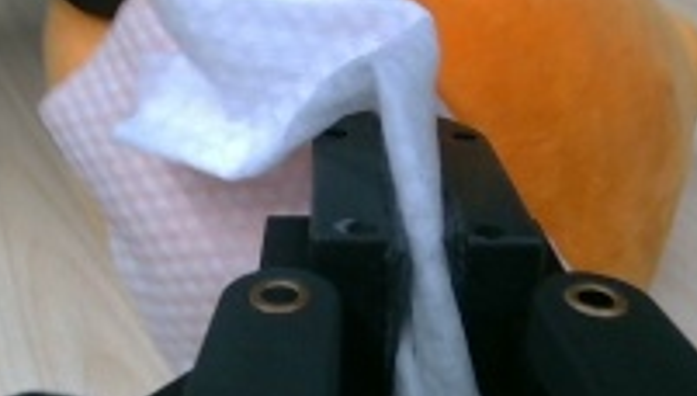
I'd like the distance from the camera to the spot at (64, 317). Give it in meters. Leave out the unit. 0.202
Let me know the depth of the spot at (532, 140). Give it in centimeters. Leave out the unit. 13.5
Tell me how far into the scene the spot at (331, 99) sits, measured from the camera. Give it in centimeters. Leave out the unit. 10.3
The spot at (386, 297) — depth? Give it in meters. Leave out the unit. 0.077
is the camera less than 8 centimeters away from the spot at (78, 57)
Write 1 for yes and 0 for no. 0
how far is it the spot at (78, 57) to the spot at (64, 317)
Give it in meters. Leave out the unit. 0.090
